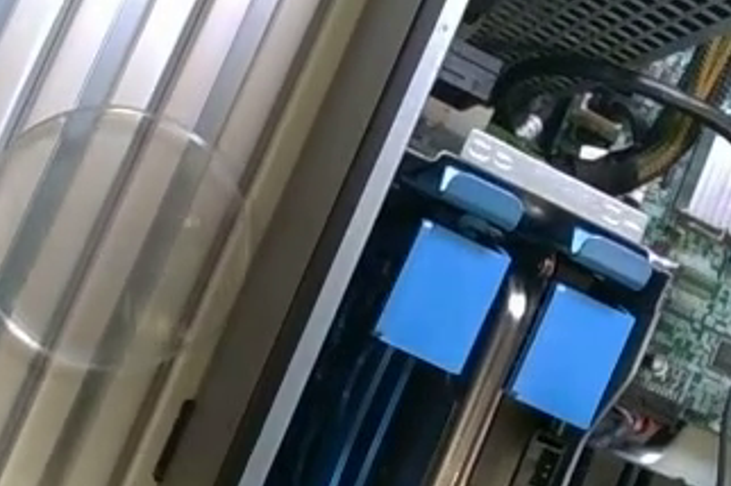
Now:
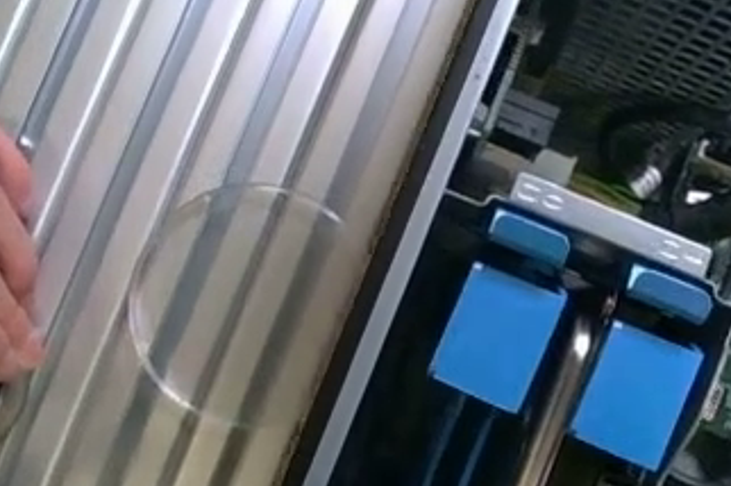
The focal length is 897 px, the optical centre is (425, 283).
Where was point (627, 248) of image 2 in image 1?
[569, 211]
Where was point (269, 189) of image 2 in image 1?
[131, 113]
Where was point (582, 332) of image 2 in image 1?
[516, 292]
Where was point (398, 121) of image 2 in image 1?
[275, 48]
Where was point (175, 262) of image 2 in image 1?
[22, 188]
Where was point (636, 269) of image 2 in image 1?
[580, 233]
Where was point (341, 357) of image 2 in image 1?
[294, 319]
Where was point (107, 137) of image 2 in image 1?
out of view
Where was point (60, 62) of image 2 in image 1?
out of view
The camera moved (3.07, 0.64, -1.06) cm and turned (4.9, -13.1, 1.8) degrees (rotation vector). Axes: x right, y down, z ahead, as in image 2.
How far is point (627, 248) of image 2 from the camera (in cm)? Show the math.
Same point in image 1: (569, 211)
Lens distortion: small
Without the rotation = (569, 211) rotated by (-4.9, 13.1, -1.8) degrees = (789, 278)
Parallax in x = 789 − 627 = 162 px
Pixels from centre = 789 − 425 = 364 px
Depth = (focal length × move right − pixels from centre × move ahead) ÷ parallax = (897 × 3.07 − 364 × (-1.06)) ÷ 162 = (2753.79 − (-385.84)) ÷ 162 = 3139.63 ÷ 162 = 19.4 cm
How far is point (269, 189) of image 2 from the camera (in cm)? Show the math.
Same point in image 1: (131, 113)
Lens distortion: small
Without the rotation = (131, 113) rotated by (-4.9, 13.1, -1.8) degrees = (344, 203)
Parallax in x = 344 − 269 = 75 px
Pixels from centre = 344 − 425 = -81 px
Depth = (focal length × move right − pixels from centre × move ahead) ÷ parallax = (897 × 3.07 − (-81) × (-1.06)) ÷ 75 = (2753.79 − 85.86) ÷ 75 = 2667.93 ÷ 75 = 35.6 cm
